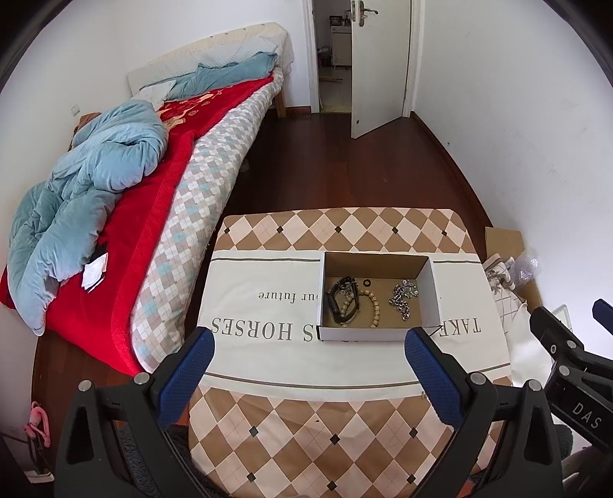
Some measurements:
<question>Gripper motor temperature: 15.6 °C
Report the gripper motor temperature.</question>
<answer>The gripper motor temperature is 15.6 °C.</answer>
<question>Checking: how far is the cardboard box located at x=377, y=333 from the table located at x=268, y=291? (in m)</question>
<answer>0.200</answer>
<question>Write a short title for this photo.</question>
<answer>Robot arms over a bedroom table</answer>
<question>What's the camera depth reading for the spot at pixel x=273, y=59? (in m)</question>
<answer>1.271</answer>
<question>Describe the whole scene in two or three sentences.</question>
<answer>Black robot arms reach in from the bottom and right edges towards a table with a diamond-patterned cover. An open box on the table holds a beaded bracelet, a black strap-like item and a silvery chain-like item. Behind it are a bed with red and blue bedding, a dark wood floor and an open white door.</answer>
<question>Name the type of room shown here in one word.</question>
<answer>Bedroom</answer>
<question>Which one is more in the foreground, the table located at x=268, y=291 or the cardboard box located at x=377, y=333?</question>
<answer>cardboard box</answer>
